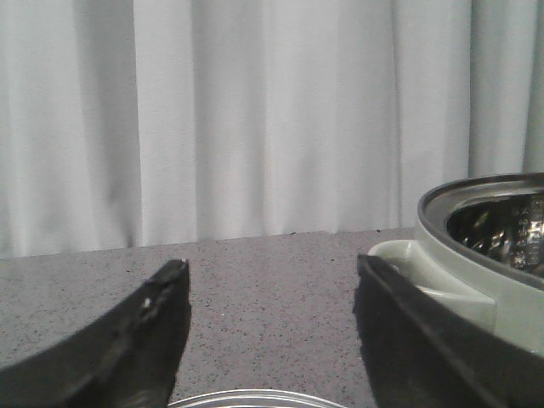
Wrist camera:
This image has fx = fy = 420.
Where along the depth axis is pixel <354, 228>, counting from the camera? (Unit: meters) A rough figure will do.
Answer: ~0.63 m
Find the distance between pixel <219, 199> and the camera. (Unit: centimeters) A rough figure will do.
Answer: ~62 cm
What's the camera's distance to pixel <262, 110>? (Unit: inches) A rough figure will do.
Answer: ~24 in
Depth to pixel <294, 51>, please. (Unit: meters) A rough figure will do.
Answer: ~0.56 m
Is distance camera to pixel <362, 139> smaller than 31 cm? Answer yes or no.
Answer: No
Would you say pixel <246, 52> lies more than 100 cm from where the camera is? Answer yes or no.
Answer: No
